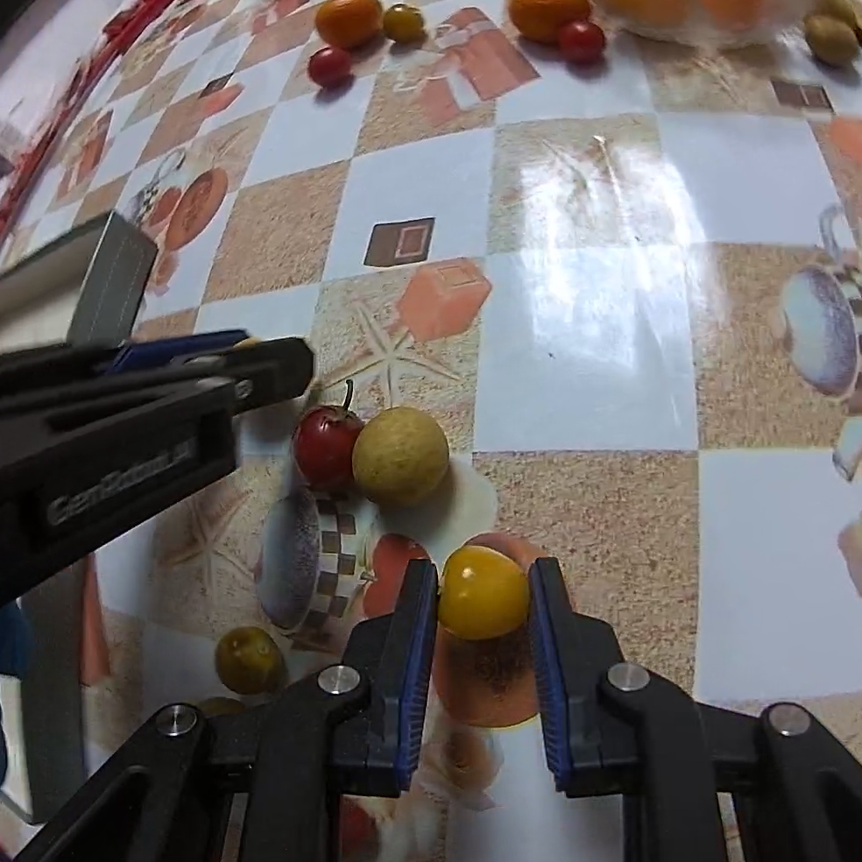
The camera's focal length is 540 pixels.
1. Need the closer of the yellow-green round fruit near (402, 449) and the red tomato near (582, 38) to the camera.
yellow-green round fruit
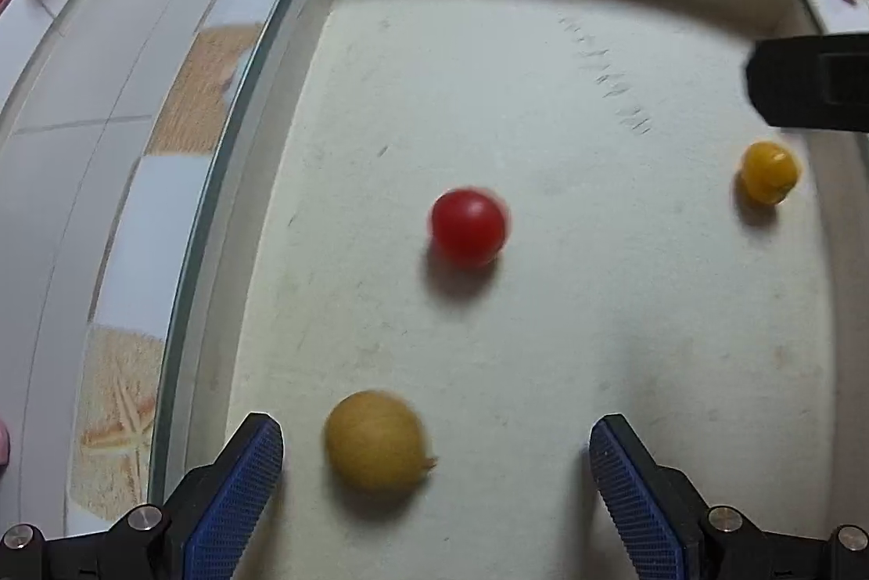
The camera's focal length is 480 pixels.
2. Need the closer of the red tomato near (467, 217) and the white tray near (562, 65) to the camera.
red tomato
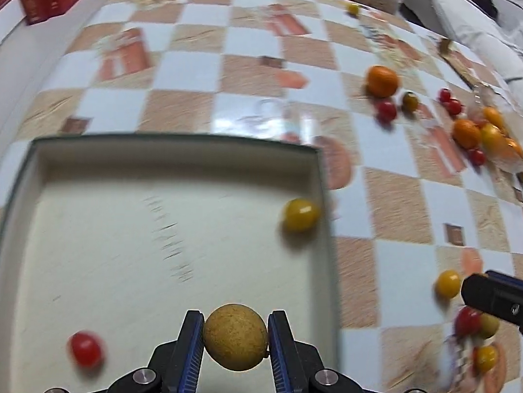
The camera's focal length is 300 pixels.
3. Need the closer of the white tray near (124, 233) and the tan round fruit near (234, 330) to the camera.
tan round fruit
